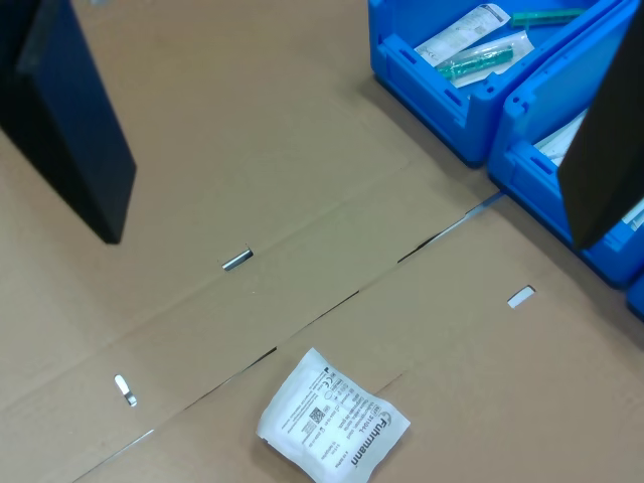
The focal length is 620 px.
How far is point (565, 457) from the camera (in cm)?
43.8
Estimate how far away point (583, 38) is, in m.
0.50
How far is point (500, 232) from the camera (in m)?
0.54
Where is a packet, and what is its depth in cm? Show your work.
Location: (332, 412)
Edge pixels: (280, 387), (380, 463)
Apparent span = sqrt((380 - 280)**2 + (463 - 387)**2) = 126 px
Actual span ~ 8.2 cm
Distance = focal length * actual span / apparent span = 620 * 8.2 / 126 = 40.3 cm
